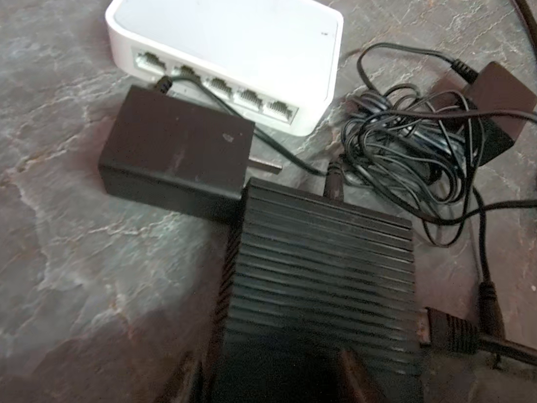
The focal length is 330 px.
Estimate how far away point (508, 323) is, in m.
0.152
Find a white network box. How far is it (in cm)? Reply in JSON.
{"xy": [196, 16], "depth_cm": 15.2}
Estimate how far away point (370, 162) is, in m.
0.160
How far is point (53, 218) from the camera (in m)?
0.120
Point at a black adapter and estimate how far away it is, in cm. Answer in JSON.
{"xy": [173, 155], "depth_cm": 11.5}
